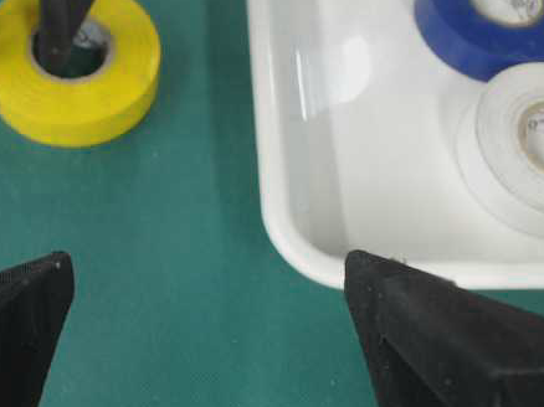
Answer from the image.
Camera distance of the spot at (x=406, y=339)?
a) 120 millimetres b) 74 millimetres
a

What depth does the camera see the spot at (x=373, y=36) at?
a) 378 millimetres b) 824 millimetres c) 1794 millimetres d) 174 millimetres
a

Distance from camera: which is greater, the spot at (x=504, y=53) or the spot at (x=400, y=353)?
a) the spot at (x=400, y=353) b) the spot at (x=504, y=53)
b

